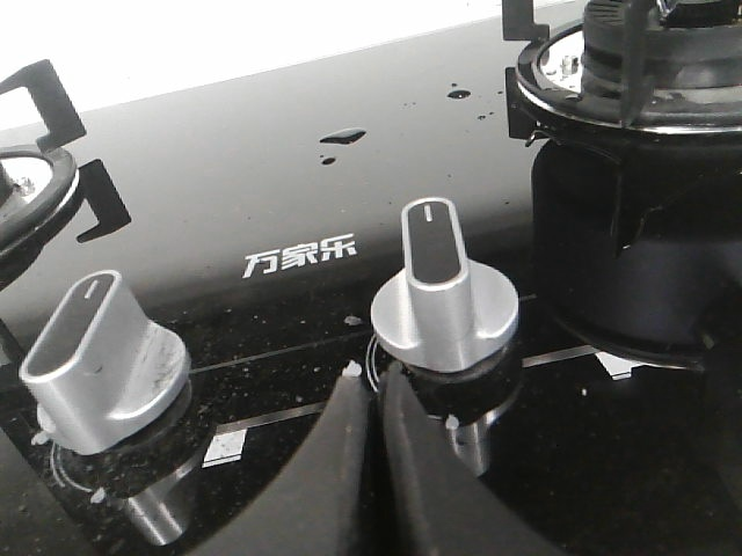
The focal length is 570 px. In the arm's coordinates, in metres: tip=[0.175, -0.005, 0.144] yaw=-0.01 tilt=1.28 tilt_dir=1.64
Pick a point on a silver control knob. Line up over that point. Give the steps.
Silver control knob: pixel (442, 301)
Going straight down, the gripper lands at: (404, 512)
Gap right in the picture ~ 0.019 m
Gap up in the picture ~ 0.034 m
Picture right, in the arm's axes = (cos(yaw), sin(yaw)) = (cos(-0.01), sin(-0.01)) = (1.000, -0.010)
Picture up, in the arm's axes = (-sin(yaw), cos(yaw)) = (0.010, 1.000)
Move = gap right * picture right + gap up * picture up = 0.019 * (1.000, -0.010) + 0.034 * (0.010, 1.000) = (0.019, 0.034) m
Goal = tip + move = (0.175, -0.005) + (0.019, 0.034) = (0.194, 0.029) m
Distance to move = sqrt(0.019**2 + 0.034**2) = 0.039 m
Lined up before moving (within 0.02 m)? 0.039 >= 0.02, so no
